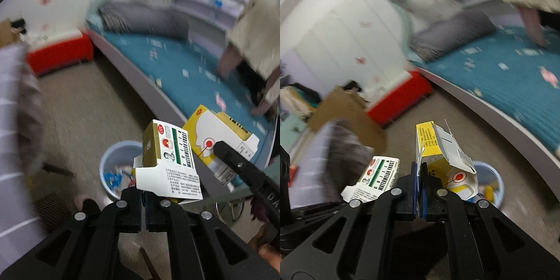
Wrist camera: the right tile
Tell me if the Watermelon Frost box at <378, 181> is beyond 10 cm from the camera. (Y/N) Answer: Y
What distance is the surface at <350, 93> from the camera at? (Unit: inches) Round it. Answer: I'd say 52 in.
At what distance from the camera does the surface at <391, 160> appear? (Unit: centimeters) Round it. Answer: Roughly 16 cm from the viewpoint.
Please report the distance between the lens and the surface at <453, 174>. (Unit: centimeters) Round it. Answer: I'd say 11 cm.
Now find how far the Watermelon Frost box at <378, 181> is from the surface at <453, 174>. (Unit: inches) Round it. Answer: About 4 in.
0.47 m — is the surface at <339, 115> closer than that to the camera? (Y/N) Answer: N
